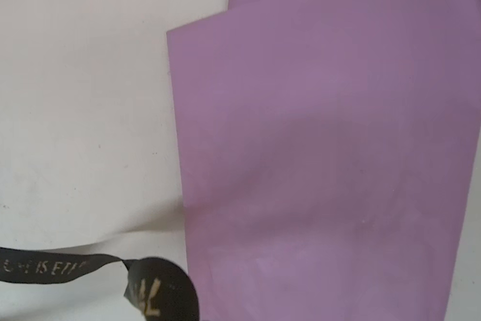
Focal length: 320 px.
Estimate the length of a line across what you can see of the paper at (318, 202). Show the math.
Physical size ~ 20.9 cm
Endpoints: (184, 202), (465, 202)
Apparent size = 465 - 184 = 281 px
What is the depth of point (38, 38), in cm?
35.1
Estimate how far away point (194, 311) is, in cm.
10.2
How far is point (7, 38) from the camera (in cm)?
35.5
